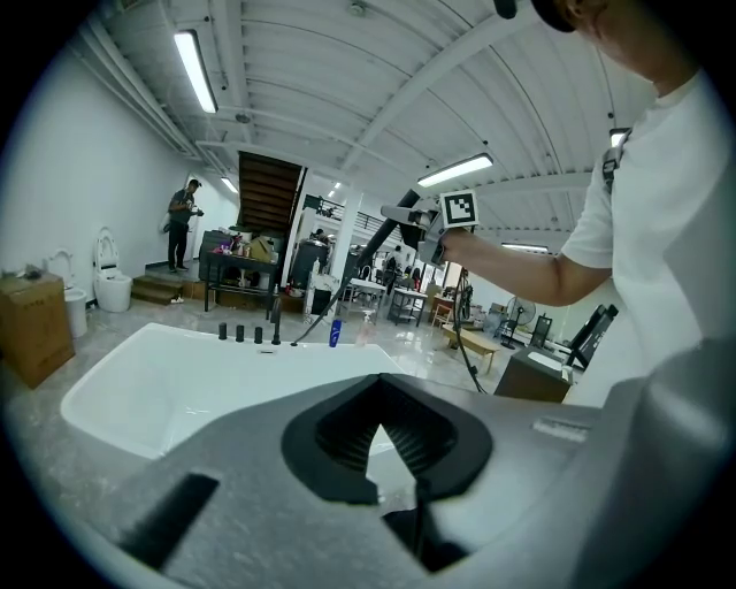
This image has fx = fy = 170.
Depth to the surface at x=246, y=219, please. Measure in m. Digits only.
Answer:
3.87
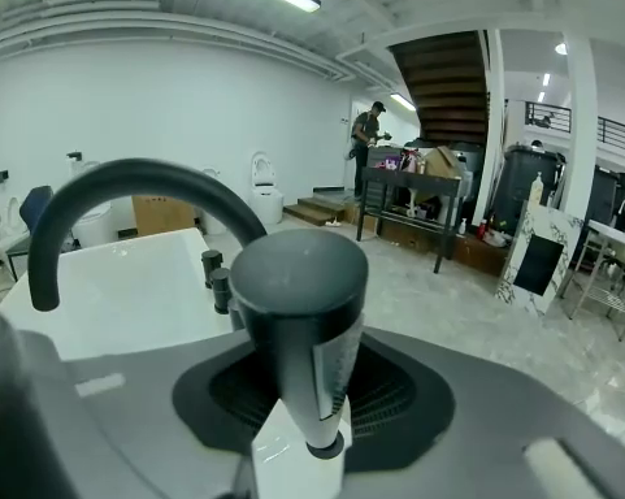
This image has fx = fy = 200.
Depth to the surface at x=422, y=277, please. Measure in m. Digits only.
Answer:
1.63
